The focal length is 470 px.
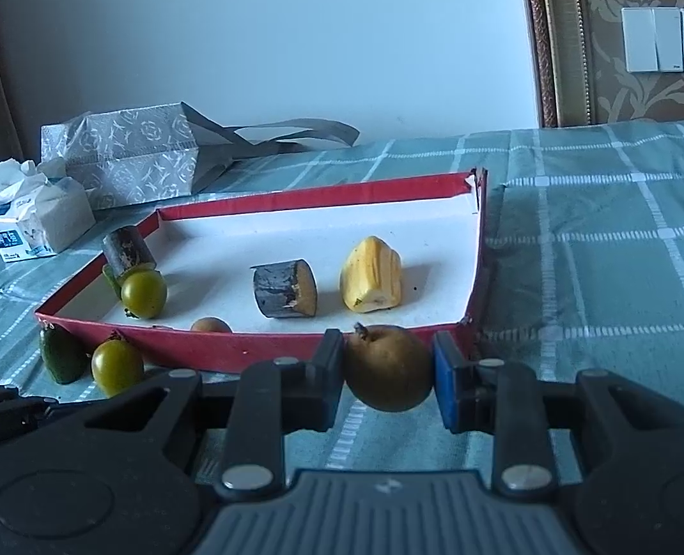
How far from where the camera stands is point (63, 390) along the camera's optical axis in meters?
0.283

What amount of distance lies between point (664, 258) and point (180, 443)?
0.302 meters

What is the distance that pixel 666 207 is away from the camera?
0.308 metres

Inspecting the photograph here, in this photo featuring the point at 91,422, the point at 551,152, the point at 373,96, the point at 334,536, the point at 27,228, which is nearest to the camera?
the point at 334,536

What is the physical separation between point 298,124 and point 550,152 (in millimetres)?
319

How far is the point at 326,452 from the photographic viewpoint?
0.207 meters

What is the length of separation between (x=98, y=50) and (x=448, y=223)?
2.973ft

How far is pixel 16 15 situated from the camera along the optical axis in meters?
0.867

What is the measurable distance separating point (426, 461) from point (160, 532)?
0.159 meters

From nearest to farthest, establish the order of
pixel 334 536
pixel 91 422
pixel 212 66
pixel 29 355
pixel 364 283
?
pixel 334 536, pixel 91 422, pixel 364 283, pixel 29 355, pixel 212 66

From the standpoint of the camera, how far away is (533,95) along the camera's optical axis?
0.640 metres

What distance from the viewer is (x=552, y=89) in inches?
21.86

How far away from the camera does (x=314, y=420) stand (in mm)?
95

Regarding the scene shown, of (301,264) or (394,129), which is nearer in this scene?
(301,264)

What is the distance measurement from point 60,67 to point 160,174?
663 mm

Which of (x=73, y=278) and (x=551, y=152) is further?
(x=551, y=152)

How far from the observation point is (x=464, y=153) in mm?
505

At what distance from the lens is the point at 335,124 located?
60.3 centimetres

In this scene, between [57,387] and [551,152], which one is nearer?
[57,387]

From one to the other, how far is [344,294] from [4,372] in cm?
28.8

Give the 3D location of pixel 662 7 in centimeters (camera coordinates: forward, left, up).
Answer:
(44.8, -42.1, 35.0)

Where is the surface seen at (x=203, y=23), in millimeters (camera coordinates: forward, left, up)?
(756, 264, 454)

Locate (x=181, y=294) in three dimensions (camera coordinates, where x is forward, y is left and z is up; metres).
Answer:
(0.361, 0.126, -0.015)
